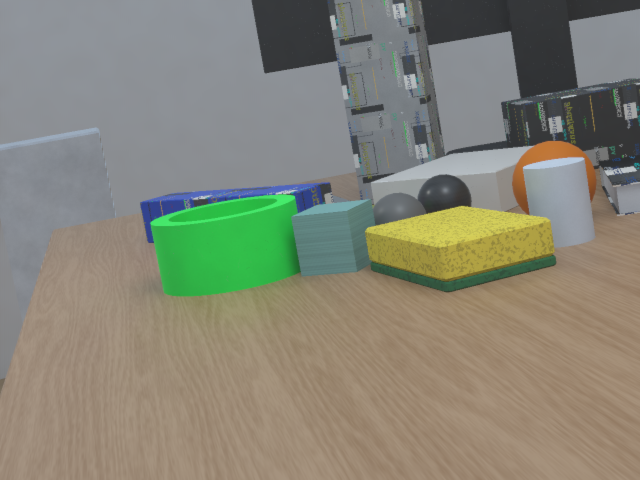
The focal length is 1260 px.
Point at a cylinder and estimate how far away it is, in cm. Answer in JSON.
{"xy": [561, 198], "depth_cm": 77.4}
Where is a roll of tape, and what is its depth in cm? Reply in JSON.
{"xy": [226, 245], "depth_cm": 81.7}
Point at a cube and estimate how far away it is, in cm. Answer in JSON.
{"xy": [333, 237], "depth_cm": 81.6}
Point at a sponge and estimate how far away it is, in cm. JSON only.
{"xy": [461, 247], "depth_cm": 70.6}
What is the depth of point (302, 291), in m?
0.783
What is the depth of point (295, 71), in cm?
414.6
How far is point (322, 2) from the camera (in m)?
1.264
